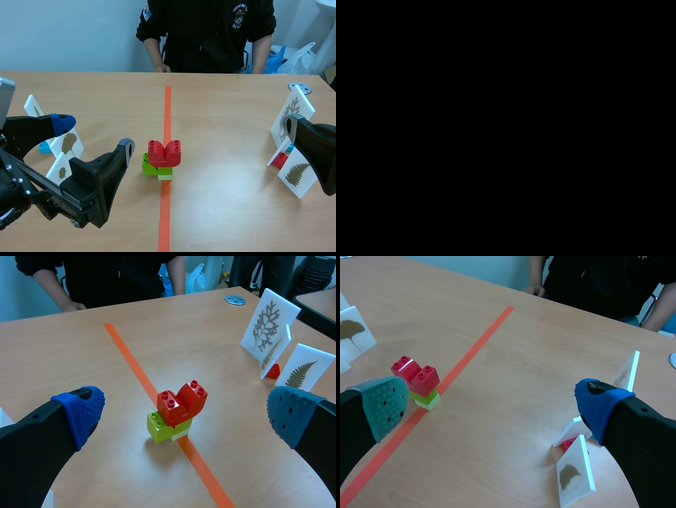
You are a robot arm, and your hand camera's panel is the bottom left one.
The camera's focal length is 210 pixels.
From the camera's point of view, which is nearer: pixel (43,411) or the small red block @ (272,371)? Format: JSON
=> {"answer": "pixel (43,411)"}
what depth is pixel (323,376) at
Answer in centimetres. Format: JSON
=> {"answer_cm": 48.4}
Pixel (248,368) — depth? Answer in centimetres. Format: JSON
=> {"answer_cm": 47.7}
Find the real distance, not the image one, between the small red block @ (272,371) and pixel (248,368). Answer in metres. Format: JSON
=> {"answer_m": 0.050}
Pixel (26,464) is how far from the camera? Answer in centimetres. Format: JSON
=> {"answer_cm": 6.5}
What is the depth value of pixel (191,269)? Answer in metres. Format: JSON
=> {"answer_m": 1.913}
